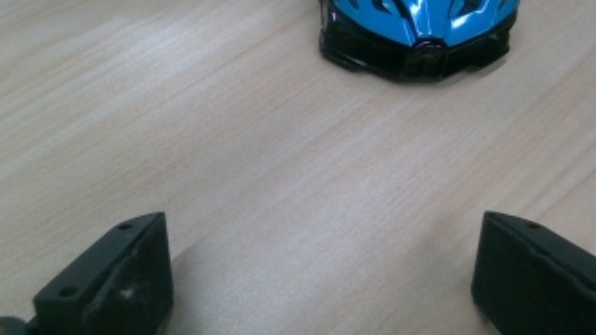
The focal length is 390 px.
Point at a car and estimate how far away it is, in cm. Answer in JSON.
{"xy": [403, 35], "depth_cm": 12.5}
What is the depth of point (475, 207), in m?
0.114
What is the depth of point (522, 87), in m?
0.136
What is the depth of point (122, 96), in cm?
13.3
